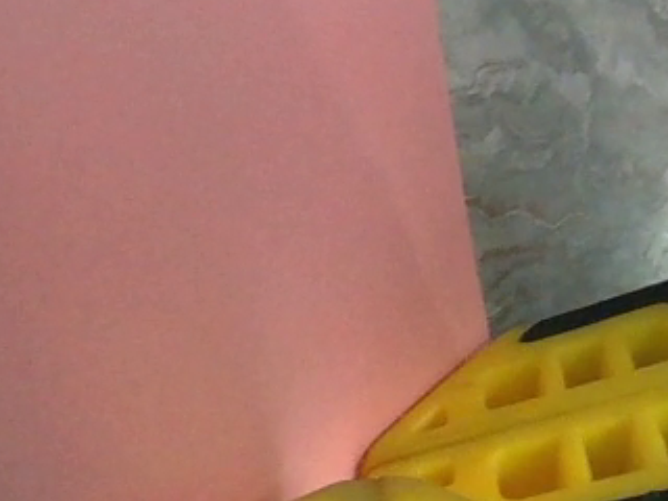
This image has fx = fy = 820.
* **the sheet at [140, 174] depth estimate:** 0.095 m
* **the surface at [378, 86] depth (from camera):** 0.120 m
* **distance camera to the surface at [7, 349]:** 0.088 m
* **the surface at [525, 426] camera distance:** 0.123 m
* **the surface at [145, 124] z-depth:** 0.094 m
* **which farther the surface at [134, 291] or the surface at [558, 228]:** the surface at [558, 228]
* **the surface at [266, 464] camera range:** 0.119 m
